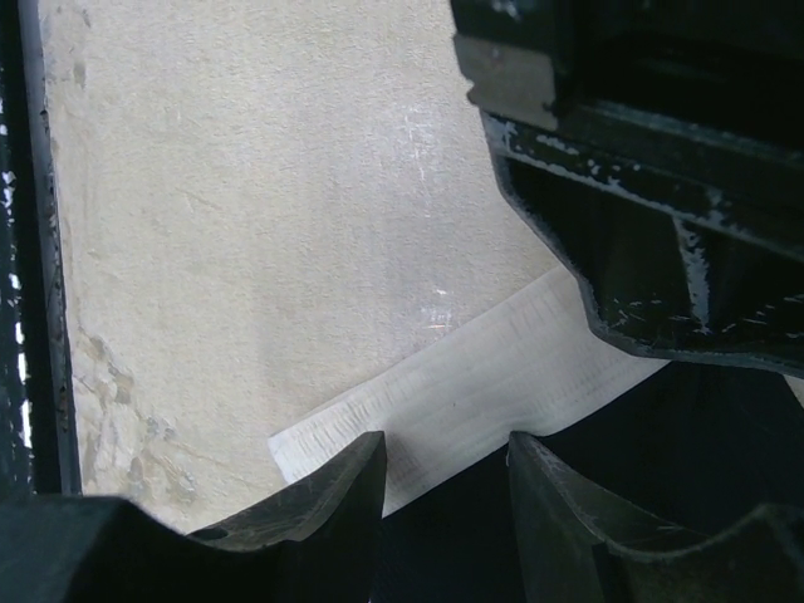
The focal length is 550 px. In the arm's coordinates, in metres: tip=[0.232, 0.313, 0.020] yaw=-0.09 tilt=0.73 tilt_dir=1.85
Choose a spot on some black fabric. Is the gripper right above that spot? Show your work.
Black fabric: at (707, 446)
Spot straight below the gripper: (457, 430)
Error right in the picture ≈ 0.067 m
Error up in the picture ≈ 0.002 m
Picture right, in the arm's axes = (cos(yaw), sin(yaw)) = (cos(-0.09), sin(-0.09)) = (0.996, -0.090)
Picture up, in the arm's axes = (-sin(yaw), cos(yaw)) = (0.090, 0.996)
Move = error right × picture right + error up × picture up = 0.067 × (0.996, -0.090) + 0.002 × (0.090, 0.996) = (0.067, -0.004) m
New position = tip + move = (0.232, 0.313) + (0.067, -0.004) = (0.299, 0.309) m
Length of the move = √(0.067² + (-0.004)²) = 0.067 m
Lined up (within 0.02 m)? 0.067 ≥ 0.02, so no
